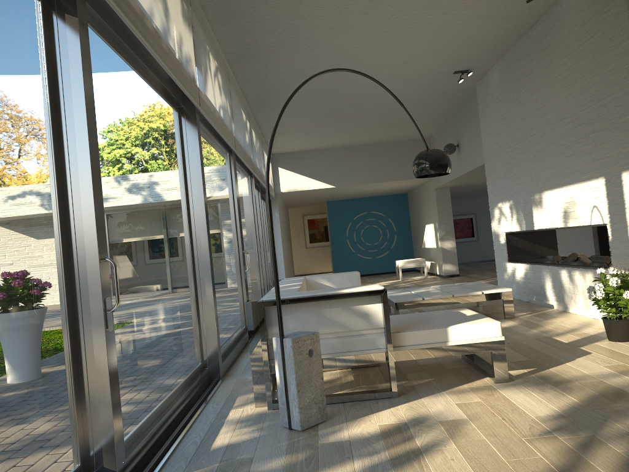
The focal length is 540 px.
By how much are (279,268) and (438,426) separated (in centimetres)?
923

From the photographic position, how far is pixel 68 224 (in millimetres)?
2267

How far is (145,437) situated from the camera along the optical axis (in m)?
2.61

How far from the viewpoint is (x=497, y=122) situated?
23.4 feet

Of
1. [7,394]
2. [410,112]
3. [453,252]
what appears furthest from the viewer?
[453,252]

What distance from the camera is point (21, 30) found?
2.07m

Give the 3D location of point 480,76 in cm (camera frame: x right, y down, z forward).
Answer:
(229, -210, 751)

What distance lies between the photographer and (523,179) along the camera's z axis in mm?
6475

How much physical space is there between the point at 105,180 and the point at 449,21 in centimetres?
417

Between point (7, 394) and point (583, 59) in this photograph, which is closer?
point (7, 394)

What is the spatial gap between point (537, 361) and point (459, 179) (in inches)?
279

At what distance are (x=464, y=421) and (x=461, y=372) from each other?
0.99 metres

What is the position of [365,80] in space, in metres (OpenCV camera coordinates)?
(0.68, -1.95, 7.18)

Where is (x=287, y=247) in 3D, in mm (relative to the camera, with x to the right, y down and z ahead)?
(-689, 479, 13732)

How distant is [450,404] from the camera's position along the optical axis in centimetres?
298

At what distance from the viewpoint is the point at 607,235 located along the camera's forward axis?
29.9ft

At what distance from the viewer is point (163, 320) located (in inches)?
127

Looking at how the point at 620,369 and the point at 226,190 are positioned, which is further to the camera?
the point at 226,190

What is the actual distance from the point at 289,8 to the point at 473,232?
12703 millimetres

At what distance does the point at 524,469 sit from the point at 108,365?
1.70m

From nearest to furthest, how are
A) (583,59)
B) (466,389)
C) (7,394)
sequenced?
(7,394)
(466,389)
(583,59)

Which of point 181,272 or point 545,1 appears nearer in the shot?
point 181,272

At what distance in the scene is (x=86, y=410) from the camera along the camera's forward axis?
224 cm
